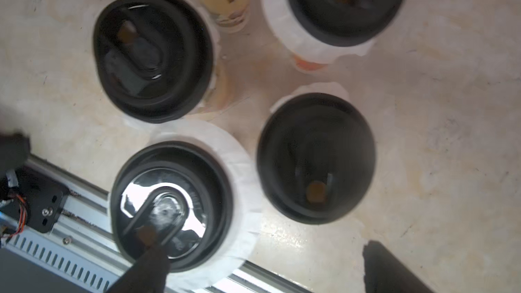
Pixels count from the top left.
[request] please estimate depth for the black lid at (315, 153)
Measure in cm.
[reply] 16.4 cm
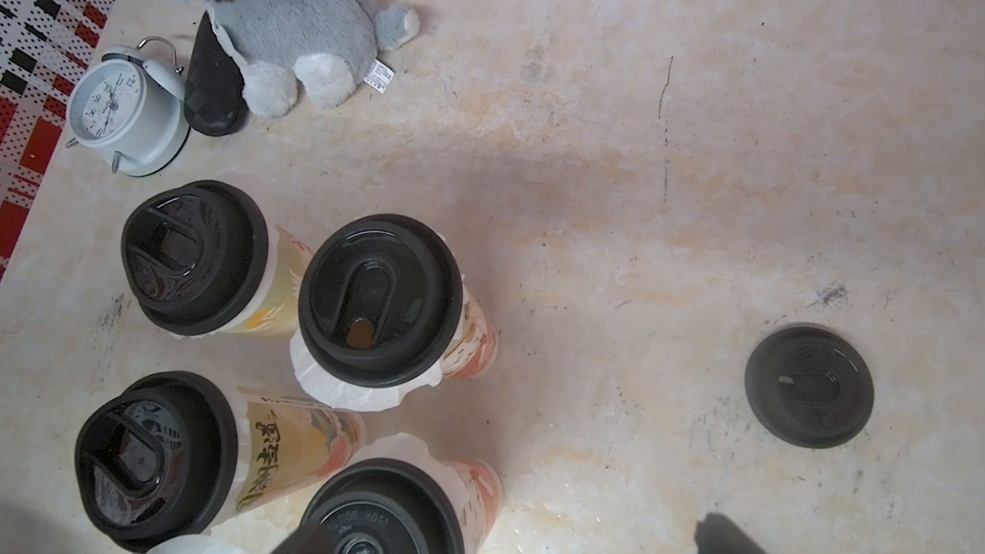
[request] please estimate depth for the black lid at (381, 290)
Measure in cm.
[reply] 22.0 cm
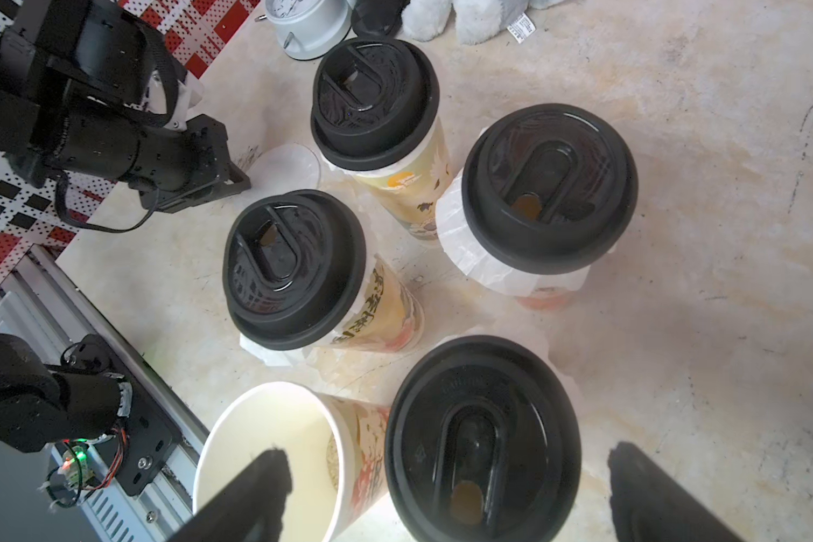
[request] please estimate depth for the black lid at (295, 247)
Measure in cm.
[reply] 20.2 cm
